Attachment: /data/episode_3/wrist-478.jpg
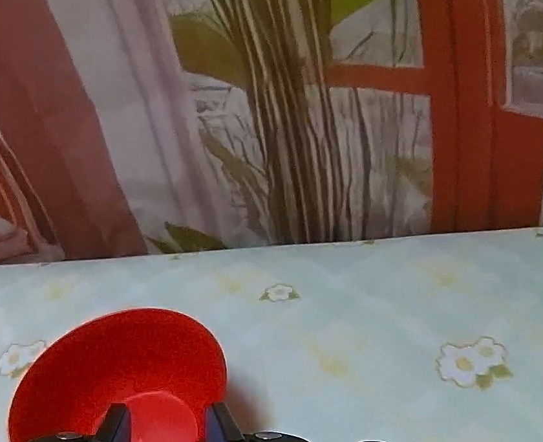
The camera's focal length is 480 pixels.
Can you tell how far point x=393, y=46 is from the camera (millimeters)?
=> Roughly 333 mm.
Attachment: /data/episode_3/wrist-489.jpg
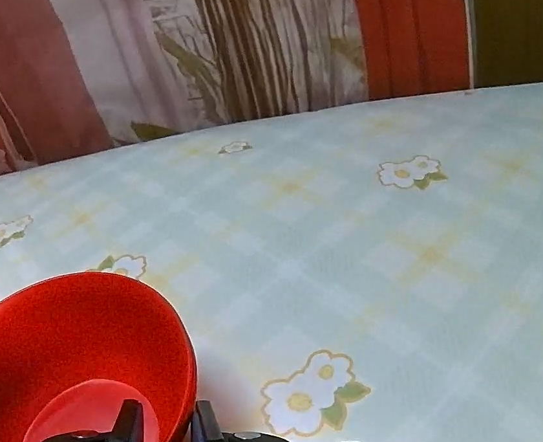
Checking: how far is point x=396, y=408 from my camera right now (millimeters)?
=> 183 mm, roughly.
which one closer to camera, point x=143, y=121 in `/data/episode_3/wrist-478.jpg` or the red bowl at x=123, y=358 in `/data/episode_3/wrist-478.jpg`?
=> I'd say the red bowl at x=123, y=358 in `/data/episode_3/wrist-478.jpg`.
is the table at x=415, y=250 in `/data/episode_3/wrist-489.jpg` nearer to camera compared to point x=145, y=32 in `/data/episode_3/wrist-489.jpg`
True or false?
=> true
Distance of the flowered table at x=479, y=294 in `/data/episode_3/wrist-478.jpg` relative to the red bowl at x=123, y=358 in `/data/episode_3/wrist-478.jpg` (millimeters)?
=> Around 234 mm.
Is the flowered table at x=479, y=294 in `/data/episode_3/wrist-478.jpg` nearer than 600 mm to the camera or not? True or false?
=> true
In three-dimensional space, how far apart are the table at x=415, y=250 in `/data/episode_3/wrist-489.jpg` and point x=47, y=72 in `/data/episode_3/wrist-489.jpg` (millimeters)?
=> Somewhere around 417 mm.
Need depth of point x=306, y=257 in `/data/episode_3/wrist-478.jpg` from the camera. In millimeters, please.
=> Roughly 371 mm.
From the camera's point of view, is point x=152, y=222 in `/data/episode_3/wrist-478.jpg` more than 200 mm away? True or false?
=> true
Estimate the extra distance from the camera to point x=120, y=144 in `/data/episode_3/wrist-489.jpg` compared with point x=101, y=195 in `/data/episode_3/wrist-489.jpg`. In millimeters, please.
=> Estimated 161 mm.
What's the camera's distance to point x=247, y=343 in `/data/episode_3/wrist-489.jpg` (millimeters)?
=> That's 223 mm.
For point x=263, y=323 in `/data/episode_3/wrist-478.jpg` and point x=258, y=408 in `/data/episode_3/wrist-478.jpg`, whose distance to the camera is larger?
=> My answer is point x=263, y=323 in `/data/episode_3/wrist-478.jpg`.
